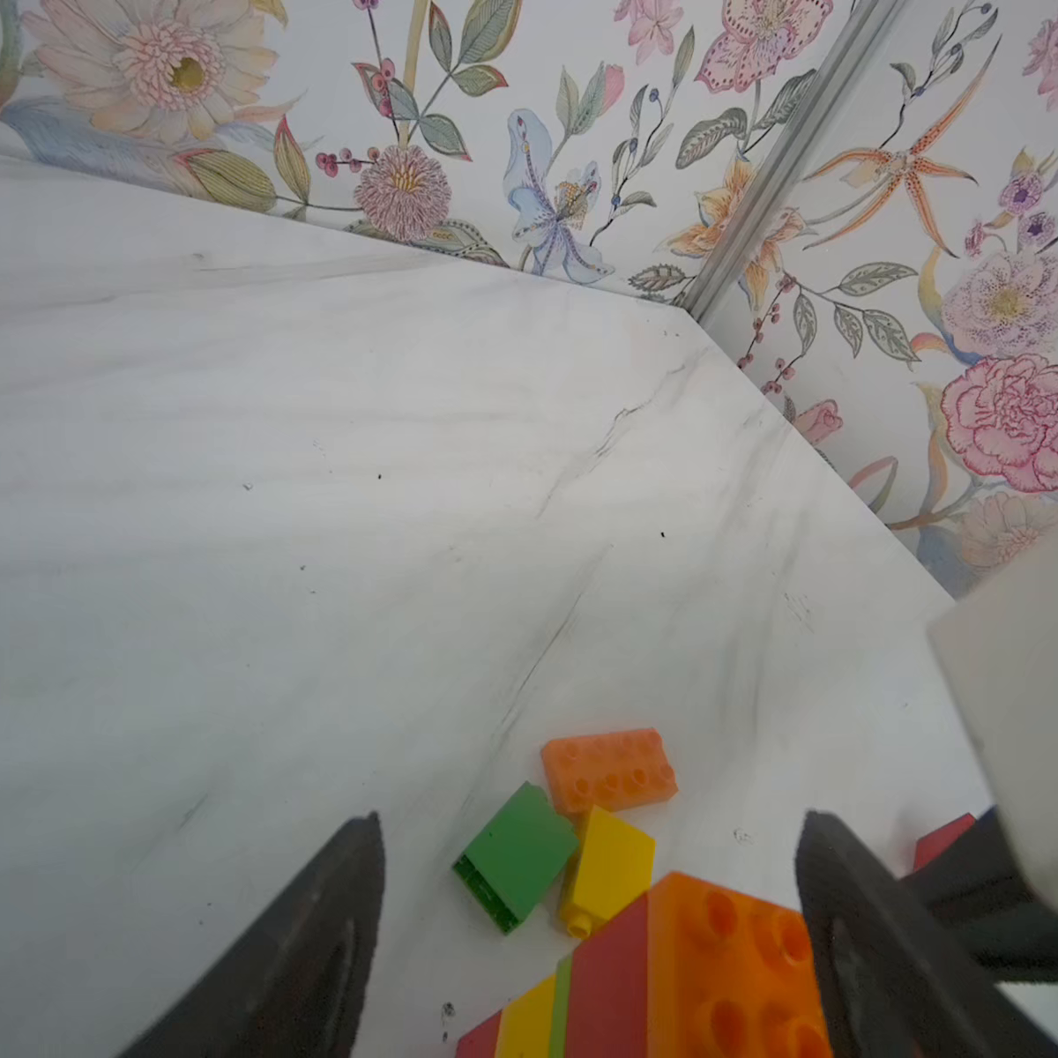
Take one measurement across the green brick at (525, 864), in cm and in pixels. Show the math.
Real size ≈ 3.2 cm
Edges: (484, 828), (550, 886)
Size in the image = √((550 - 484)² + (886 - 828)²) = 88 px
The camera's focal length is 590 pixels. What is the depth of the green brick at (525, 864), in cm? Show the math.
Distance = focal length × real size / size in the image = 590 × 3.2 / 88 = 21.5 cm
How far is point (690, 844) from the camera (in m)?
0.281
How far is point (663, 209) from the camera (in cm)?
75.1
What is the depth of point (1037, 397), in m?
0.620
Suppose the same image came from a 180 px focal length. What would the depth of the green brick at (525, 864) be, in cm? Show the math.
Distance = focal length × real size / size in the image = 180 × 3.2 / 88 = 6.5 cm
